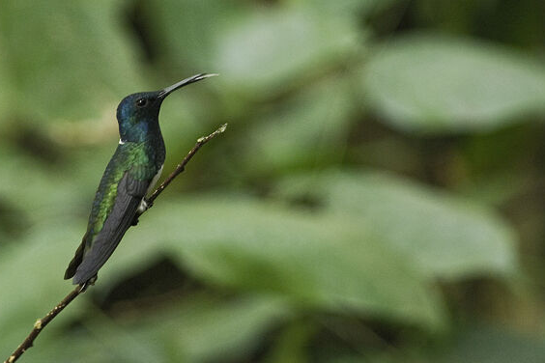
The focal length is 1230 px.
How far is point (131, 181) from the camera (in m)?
0.499
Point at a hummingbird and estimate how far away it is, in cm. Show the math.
Pixel: (125, 181)
Endpoints: (82, 291), (177, 82)
Apparent size = sqrt((177 - 82)**2 + (291 - 82)**2) = 230 px
Real size ~ 9.4 cm
Depth = focal length * real size / apparent size = 1230 * 9.4 / 230 = 50.3 cm
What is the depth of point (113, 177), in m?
0.514
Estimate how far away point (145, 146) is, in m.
0.501
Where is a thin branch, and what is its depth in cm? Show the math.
Pixel: (184, 163)
Endpoints: (146, 209), (225, 124)
Apparent size = sqrt((225 - 146)**2 + (209 - 124)**2) = 116 px
Real size ~ 4.7 cm
Depth = focal length * real size / apparent size = 1230 * 4.7 / 116 = 49.8 cm
